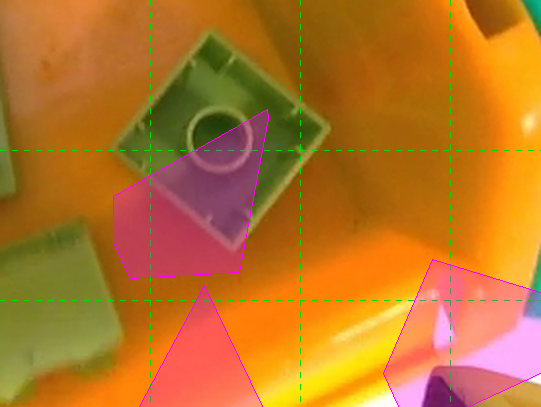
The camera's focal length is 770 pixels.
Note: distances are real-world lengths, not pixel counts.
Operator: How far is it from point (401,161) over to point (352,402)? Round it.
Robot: around 0.05 meters
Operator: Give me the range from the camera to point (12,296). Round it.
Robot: around 0.14 meters
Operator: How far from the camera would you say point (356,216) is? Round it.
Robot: around 0.18 meters
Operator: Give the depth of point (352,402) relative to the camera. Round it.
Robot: around 0.15 meters
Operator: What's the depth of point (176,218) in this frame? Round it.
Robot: around 0.17 meters
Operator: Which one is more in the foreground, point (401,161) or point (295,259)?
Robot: point (401,161)
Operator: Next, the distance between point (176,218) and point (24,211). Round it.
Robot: around 0.03 meters
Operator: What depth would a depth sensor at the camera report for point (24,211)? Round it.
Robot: around 0.16 meters
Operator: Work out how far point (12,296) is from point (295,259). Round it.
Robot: around 0.07 meters
